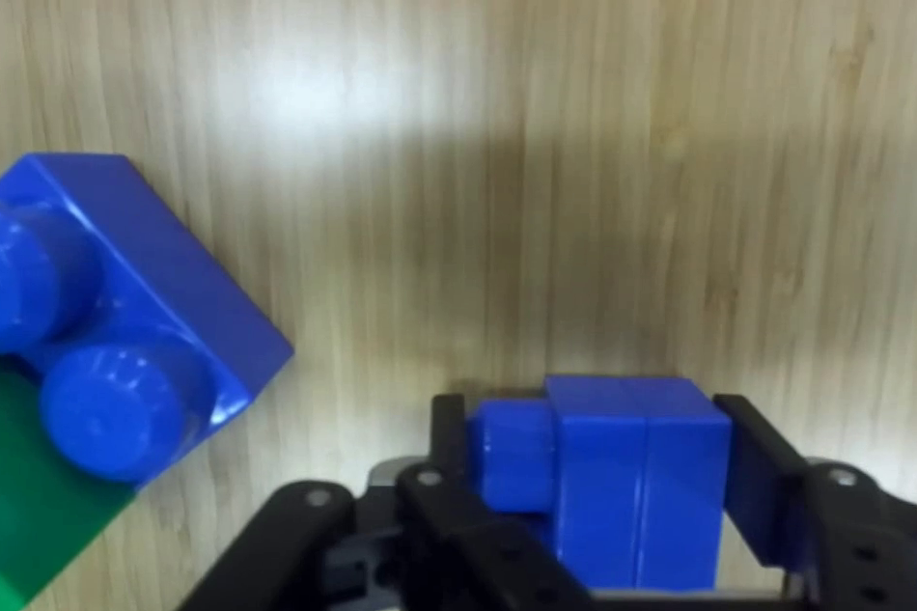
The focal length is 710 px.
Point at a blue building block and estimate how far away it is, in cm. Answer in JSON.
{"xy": [63, 276], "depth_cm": 12.4}
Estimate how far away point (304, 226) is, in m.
0.172
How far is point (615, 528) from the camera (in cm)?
15.4
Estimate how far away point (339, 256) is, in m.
0.174
